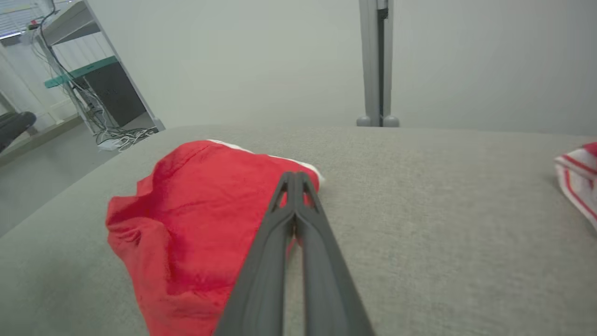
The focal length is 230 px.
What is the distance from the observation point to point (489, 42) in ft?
1.412

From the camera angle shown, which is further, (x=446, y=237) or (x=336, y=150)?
(x=336, y=150)

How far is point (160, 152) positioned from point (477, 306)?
0.488 m

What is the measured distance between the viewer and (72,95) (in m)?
1.572

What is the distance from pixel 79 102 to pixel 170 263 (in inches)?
84.97

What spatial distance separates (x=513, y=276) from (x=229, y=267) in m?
0.185

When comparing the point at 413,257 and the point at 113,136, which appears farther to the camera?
the point at 113,136

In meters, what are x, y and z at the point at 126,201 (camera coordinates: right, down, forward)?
(-0.140, 0.030, 0.187)

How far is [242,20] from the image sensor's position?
62.3 cm

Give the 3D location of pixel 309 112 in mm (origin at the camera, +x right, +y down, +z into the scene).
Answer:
(43, -165, 713)

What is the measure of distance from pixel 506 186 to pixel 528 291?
0.335ft

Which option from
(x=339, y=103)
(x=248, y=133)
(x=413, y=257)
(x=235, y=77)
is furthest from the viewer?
(x=235, y=77)

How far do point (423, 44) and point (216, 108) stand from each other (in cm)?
70.9

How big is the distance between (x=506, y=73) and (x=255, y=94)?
0.646m

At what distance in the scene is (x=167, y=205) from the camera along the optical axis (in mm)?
198

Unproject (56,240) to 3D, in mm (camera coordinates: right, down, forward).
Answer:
(-310, 97, 284)

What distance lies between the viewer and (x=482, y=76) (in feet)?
1.540

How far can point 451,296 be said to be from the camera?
0.460 ft

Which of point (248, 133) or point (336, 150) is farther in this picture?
point (248, 133)

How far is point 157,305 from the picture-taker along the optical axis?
129mm

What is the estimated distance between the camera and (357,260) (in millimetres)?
173

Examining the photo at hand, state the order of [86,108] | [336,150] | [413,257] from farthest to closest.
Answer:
[86,108], [336,150], [413,257]

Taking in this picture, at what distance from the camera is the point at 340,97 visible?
2.100 feet
